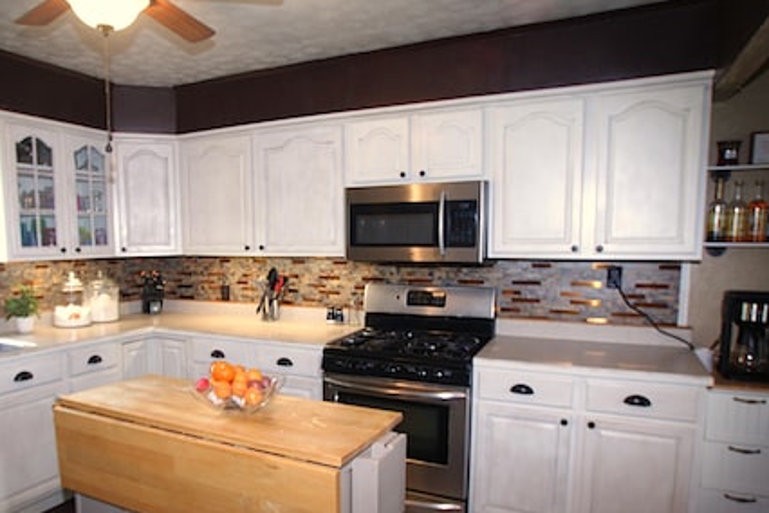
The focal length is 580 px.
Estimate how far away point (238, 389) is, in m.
1.943
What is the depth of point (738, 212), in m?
2.760
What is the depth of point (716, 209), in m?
2.801
